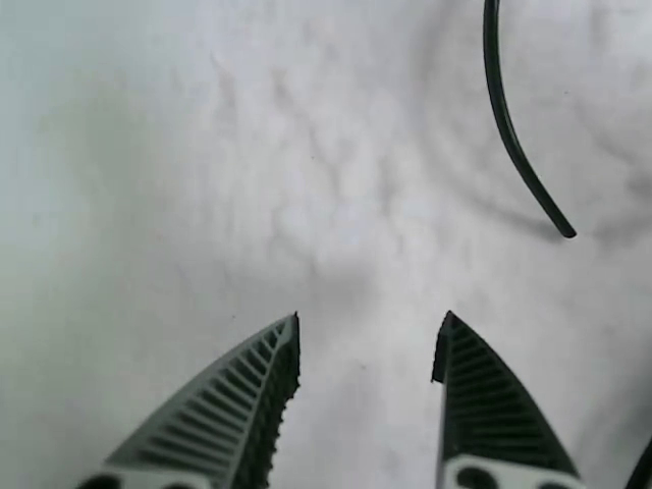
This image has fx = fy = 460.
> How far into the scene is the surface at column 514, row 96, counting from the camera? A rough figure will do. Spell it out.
One hundred fifty-seven millimetres.
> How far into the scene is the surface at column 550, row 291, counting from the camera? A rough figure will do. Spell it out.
One hundred fifty-one millimetres.
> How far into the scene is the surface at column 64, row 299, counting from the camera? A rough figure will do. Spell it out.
One hundred eighty-four millimetres.
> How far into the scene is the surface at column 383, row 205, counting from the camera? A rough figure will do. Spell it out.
One hundred sixty-three millimetres.
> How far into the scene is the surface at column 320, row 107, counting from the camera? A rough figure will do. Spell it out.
One hundred seventy millimetres.
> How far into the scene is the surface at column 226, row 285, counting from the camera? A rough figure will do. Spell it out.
One hundred seventy-two millimetres.
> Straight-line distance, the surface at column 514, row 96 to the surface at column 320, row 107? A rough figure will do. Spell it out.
Sixty-seven millimetres.
